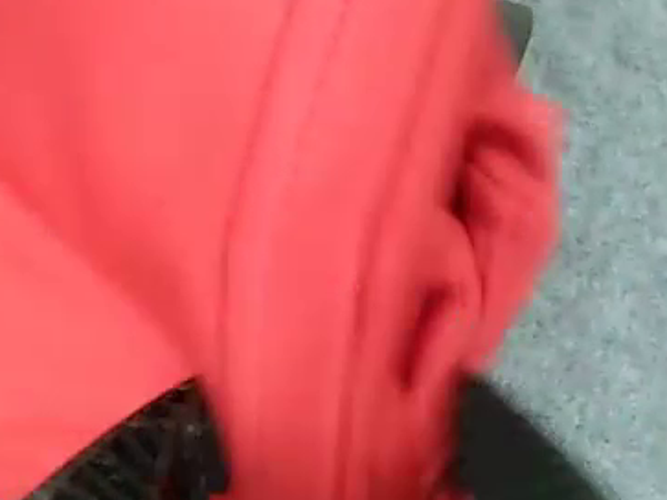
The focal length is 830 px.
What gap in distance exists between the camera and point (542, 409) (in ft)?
0.981

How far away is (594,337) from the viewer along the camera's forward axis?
0.305 metres

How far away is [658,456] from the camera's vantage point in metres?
0.321

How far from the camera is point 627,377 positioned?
31.2 cm

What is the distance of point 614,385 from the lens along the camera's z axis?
0.310 m

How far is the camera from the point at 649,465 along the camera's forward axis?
1.049 feet

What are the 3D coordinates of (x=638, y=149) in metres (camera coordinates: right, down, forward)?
(0.109, -0.036, 0.308)

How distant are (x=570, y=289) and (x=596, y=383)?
37mm

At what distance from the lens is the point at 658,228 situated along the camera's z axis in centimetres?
31.4

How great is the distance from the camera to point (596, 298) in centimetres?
30.5

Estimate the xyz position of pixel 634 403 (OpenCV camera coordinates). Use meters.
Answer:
(0.112, 0.057, 0.315)

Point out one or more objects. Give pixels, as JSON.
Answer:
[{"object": "red shirt", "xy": [76, 190]}]

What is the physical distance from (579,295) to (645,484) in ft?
0.265
